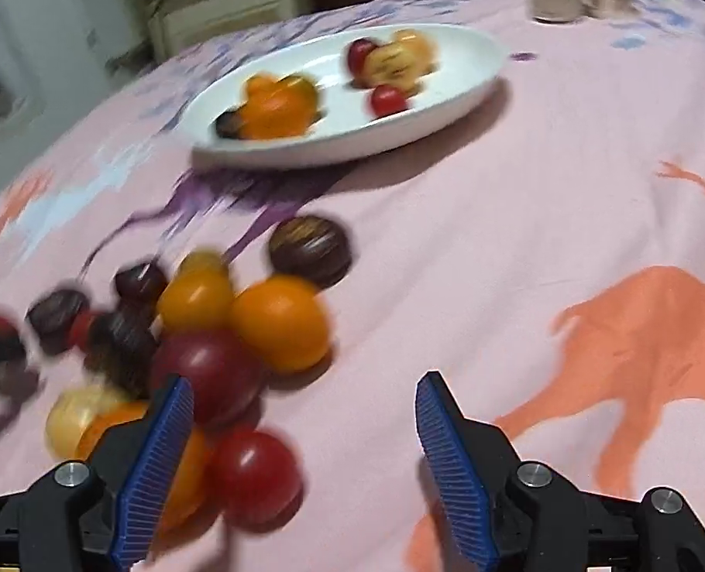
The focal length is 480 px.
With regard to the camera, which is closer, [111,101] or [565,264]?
[565,264]

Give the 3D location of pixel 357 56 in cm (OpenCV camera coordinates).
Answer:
(0.7, -18.4, 35.3)

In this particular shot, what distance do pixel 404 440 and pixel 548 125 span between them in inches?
8.68

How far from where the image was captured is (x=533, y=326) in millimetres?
170

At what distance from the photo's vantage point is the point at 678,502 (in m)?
0.07

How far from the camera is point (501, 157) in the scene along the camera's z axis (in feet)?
0.84

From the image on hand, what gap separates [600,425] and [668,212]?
0.12 meters

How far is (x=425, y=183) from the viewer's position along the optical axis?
257 mm

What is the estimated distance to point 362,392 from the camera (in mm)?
169

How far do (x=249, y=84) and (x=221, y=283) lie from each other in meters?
0.23

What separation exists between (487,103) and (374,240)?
159 millimetres

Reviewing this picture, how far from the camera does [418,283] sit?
0.20 metres

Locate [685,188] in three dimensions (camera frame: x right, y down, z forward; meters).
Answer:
(0.168, -0.045, 0.193)

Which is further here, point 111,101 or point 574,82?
point 111,101

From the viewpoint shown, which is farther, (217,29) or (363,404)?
(217,29)

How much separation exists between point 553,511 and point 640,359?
10.1cm

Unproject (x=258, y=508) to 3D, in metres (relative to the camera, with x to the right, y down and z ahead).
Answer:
(-0.027, 0.067, 0.129)

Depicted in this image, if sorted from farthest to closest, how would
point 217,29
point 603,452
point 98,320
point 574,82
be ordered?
point 217,29 → point 574,82 → point 98,320 → point 603,452

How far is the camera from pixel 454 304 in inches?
7.42

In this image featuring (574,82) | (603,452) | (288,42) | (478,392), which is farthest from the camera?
(288,42)

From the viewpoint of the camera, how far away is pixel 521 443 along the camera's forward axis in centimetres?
13.7

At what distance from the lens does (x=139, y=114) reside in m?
0.51

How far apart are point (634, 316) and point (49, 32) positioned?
170.1 centimetres
